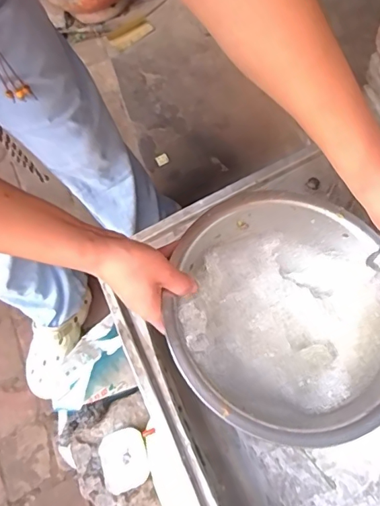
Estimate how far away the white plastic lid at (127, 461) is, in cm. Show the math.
Opposite edges: (118, 430), (131, 490)
True span ≈ 10.8 cm
Apparent span = √((131 − 118)² + (490 − 430)²) = 61 px
Focal length ≈ 460 px
Distance = focal length × true span / apparent span = 460 × 10.8 / 61 = 81.4 cm
